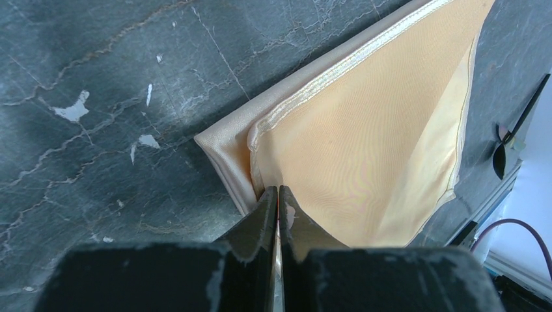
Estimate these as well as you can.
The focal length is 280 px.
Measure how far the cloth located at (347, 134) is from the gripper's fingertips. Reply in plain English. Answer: It's 0.060m.
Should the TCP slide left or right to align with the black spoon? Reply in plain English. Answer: Right, that's it.
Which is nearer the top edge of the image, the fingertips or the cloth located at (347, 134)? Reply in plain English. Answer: The cloth located at (347, 134) is nearer the top of the image than the fingertips.
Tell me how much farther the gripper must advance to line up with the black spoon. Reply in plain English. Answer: 0.164m from the fingertips.
